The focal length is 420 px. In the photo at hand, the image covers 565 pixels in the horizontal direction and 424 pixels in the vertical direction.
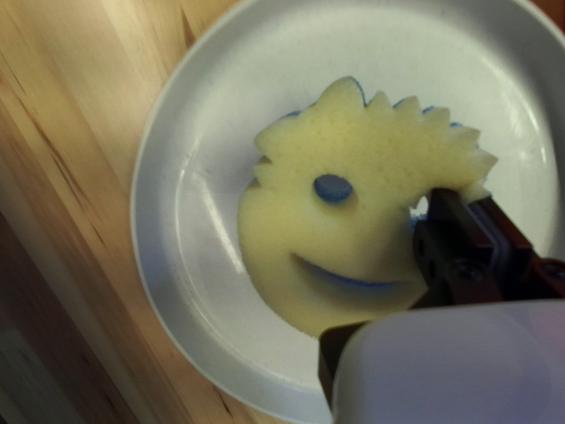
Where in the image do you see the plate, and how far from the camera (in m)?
[204,315], 0.254 m

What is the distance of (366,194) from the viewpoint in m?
0.148

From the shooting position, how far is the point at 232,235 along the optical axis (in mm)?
241

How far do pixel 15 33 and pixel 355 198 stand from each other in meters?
0.187

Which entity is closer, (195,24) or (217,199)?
(195,24)

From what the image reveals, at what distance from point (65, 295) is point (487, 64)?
0.894 ft

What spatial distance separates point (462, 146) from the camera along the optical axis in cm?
13.8

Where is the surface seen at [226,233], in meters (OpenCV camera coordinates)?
(-0.032, 0.012, 0.240)

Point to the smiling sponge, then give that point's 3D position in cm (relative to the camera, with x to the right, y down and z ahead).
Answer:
[376, 150], at (3.2, -2.1, 14.2)

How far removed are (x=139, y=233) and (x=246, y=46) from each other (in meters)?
0.109

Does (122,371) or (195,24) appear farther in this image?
(122,371)

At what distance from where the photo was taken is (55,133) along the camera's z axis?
225 millimetres

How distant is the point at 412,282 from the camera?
0.536 feet

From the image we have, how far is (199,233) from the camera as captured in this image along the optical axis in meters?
0.239

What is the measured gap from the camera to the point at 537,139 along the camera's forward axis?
22.4 centimetres

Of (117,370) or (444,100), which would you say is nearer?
(444,100)

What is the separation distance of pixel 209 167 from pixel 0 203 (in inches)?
4.74

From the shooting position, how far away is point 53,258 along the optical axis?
24.8cm

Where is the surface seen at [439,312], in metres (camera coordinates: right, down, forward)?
(0.029, 0.019, 0.077)
